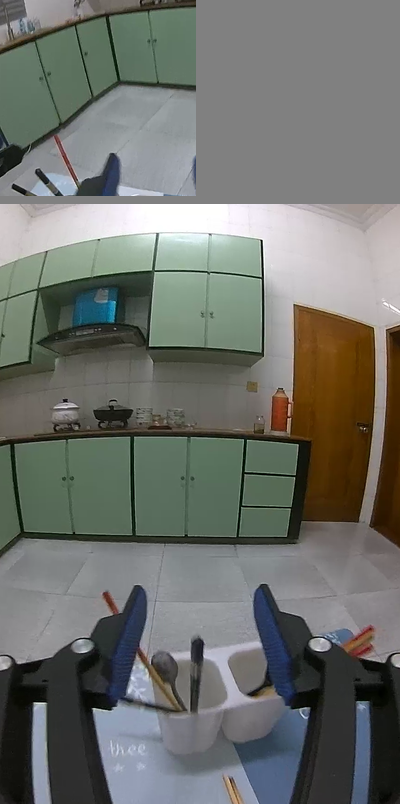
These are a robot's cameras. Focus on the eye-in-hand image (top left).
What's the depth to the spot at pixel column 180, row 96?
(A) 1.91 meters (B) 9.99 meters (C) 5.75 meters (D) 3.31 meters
(A) 1.91 meters
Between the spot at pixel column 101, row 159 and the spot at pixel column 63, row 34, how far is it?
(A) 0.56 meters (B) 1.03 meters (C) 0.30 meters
(B) 1.03 meters
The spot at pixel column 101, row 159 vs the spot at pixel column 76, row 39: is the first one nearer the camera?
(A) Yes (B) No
(A) Yes
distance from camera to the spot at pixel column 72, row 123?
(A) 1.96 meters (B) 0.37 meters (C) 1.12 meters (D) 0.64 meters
(A) 1.96 meters
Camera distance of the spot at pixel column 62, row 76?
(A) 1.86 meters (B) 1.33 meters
(A) 1.86 meters
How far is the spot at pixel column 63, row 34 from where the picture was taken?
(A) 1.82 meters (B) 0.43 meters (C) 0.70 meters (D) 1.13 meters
(A) 1.82 meters
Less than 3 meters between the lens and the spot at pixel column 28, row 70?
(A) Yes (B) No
(A) Yes
